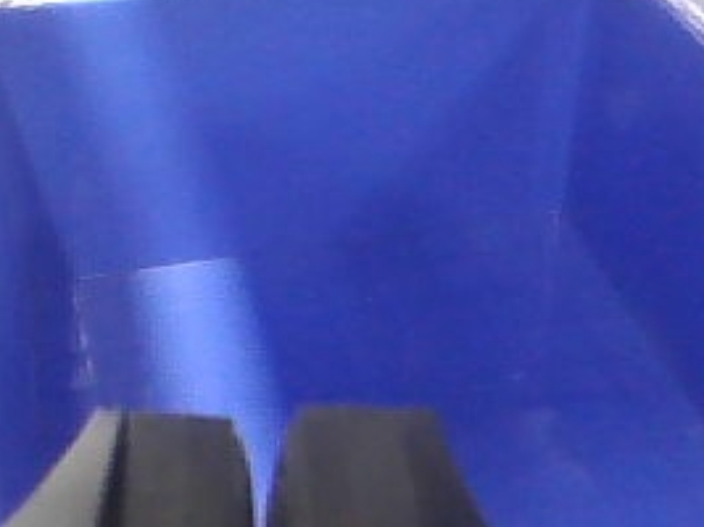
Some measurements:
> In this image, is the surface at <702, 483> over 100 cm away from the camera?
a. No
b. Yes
a. No
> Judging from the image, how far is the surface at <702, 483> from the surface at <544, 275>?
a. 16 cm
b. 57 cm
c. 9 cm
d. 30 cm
a. 16 cm
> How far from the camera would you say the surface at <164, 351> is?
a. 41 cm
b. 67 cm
b. 67 cm
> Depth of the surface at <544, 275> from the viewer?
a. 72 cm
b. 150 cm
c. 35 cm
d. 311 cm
a. 72 cm
